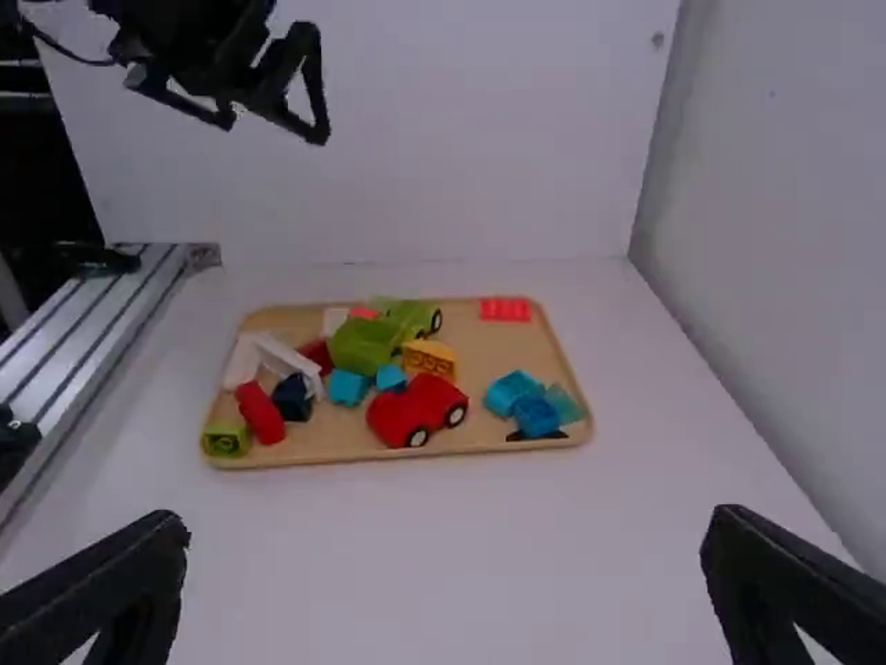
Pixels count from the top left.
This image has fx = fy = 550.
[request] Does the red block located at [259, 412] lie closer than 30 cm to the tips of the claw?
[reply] No.
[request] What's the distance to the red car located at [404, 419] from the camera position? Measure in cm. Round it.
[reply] 51
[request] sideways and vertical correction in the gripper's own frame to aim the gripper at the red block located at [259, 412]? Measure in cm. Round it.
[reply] left 17 / down 21
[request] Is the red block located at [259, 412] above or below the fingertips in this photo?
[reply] Above.
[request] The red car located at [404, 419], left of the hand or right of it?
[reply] left
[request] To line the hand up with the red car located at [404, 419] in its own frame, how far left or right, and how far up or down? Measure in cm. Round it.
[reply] left 4 / down 22
